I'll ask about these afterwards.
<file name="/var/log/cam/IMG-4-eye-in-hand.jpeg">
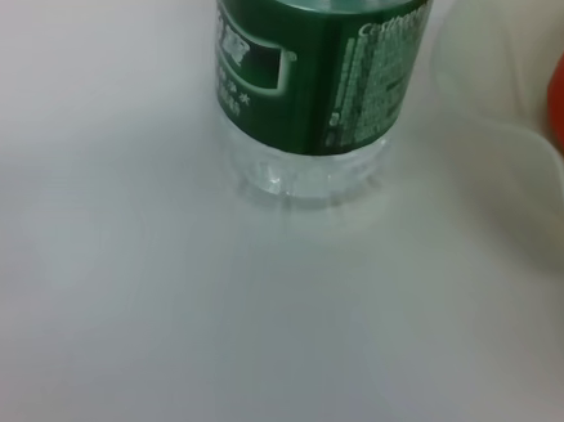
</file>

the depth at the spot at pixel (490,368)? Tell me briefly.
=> Maybe 22.5 cm.
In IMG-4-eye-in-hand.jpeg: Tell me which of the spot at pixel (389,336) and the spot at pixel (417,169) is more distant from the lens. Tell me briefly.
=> The spot at pixel (417,169) is the farther one.
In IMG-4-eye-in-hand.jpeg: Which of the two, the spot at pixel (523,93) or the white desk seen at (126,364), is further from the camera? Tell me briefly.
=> My answer is the spot at pixel (523,93).
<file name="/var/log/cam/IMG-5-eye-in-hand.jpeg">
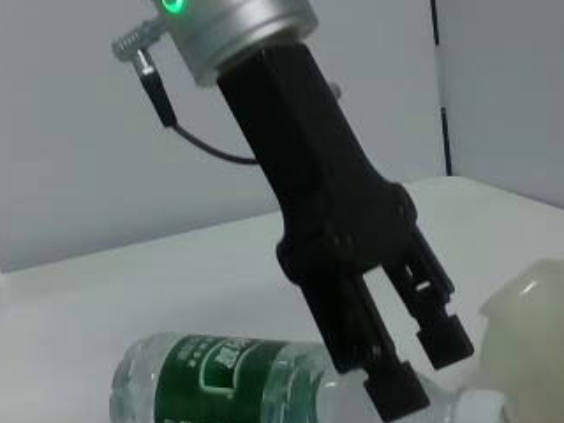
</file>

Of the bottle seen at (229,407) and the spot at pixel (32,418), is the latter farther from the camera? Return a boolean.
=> True
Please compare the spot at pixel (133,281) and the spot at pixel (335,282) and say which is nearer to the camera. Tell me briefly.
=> I'd say the spot at pixel (335,282).
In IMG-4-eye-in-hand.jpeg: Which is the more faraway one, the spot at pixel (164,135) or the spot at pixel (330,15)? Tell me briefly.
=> The spot at pixel (164,135) is deeper.
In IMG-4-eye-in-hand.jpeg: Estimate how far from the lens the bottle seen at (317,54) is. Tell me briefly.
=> Roughly 19.5 cm from the viewpoint.
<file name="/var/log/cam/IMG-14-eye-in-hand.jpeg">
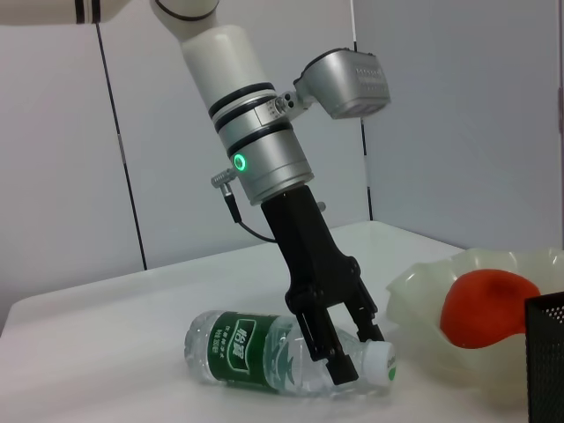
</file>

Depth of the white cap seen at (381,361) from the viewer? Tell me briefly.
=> Its depth is about 39.5 cm.
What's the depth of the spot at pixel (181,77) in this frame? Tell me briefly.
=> Around 82.4 cm.
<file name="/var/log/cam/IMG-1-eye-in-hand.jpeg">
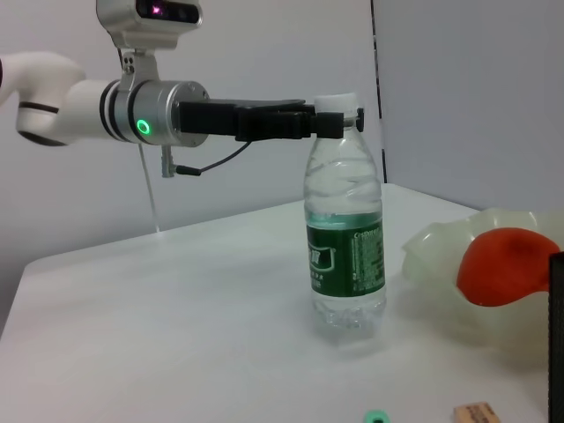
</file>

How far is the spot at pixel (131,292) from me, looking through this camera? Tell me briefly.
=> 60.9 cm, roughly.
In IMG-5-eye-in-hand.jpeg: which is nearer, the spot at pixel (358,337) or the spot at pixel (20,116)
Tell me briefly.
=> Going with the spot at pixel (358,337).
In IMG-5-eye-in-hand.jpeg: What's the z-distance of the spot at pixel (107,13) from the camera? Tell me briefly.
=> 84.4 cm from the camera.
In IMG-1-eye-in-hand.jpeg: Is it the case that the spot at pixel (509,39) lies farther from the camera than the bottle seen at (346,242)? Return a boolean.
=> True
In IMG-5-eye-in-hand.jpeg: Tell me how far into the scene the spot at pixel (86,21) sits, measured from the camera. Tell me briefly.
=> Looks like 84.1 cm.
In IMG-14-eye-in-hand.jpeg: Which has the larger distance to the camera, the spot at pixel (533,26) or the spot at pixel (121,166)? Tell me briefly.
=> Probably the spot at pixel (121,166).
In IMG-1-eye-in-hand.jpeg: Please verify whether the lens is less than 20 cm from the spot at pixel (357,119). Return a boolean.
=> False
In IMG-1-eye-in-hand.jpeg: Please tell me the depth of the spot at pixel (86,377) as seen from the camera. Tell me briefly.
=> 44.4 cm from the camera.
